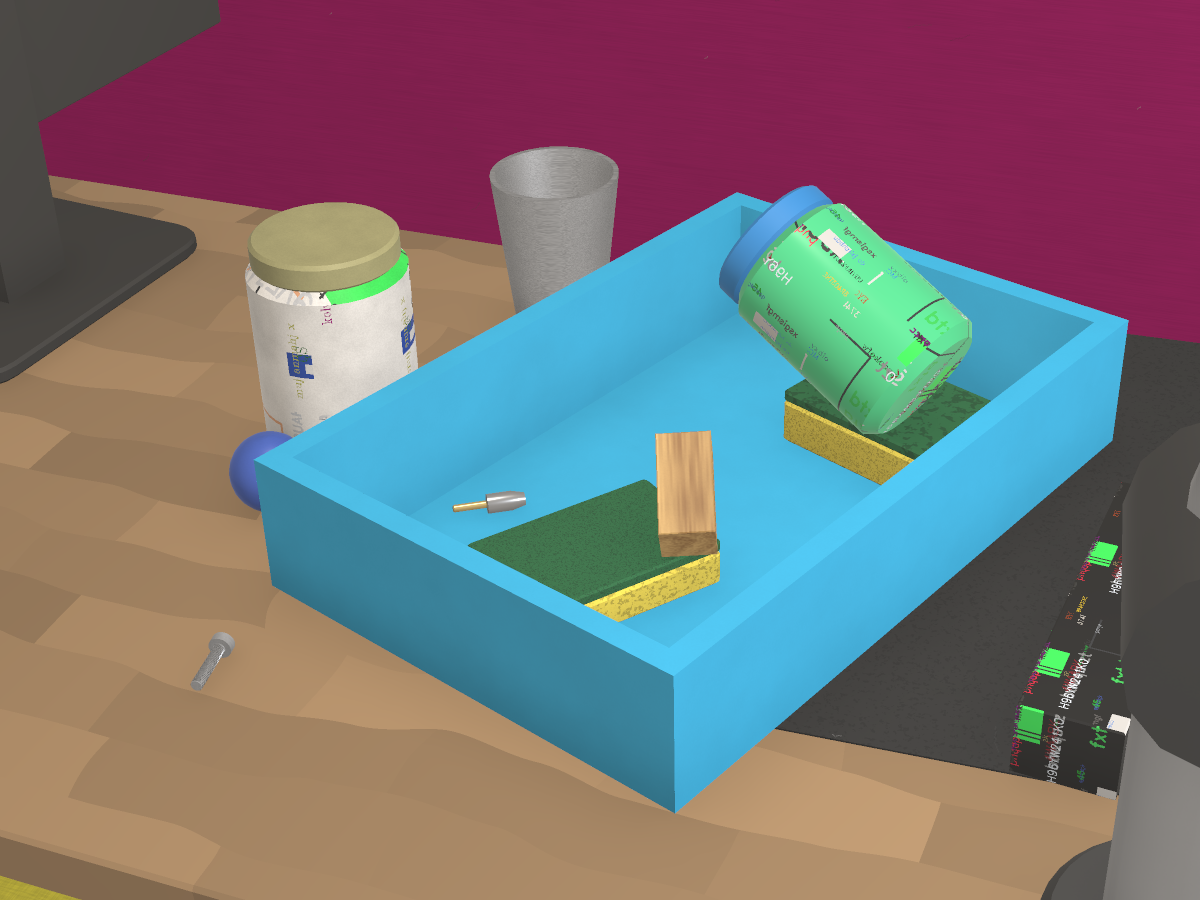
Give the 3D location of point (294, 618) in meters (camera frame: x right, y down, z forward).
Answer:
(-0.150, 0.083, 0.954)

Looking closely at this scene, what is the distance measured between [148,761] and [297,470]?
0.501 ft

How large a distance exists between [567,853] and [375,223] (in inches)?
14.59

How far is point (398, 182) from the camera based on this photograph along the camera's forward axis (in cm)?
156.7

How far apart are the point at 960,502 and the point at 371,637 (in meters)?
0.292

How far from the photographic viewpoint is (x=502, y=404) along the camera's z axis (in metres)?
1.048

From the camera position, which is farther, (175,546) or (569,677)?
(175,546)

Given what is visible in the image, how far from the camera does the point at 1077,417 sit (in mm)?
1019

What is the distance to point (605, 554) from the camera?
942 millimetres

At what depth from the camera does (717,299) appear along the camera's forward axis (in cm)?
117.3

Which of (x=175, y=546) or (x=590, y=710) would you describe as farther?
(x=175, y=546)

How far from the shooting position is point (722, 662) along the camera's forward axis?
2.678 ft

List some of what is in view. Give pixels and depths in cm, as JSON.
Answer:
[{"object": "plug", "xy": [495, 502], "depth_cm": 101.3}, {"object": "bolt", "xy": [217, 651], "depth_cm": 92.0}]

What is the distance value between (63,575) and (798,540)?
374 mm

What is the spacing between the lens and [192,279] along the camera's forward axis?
1.263 m

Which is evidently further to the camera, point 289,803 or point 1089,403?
point 1089,403

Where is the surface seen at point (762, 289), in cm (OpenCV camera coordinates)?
(8.2, -8.1, 98.6)

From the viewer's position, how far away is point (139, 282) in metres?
1.245
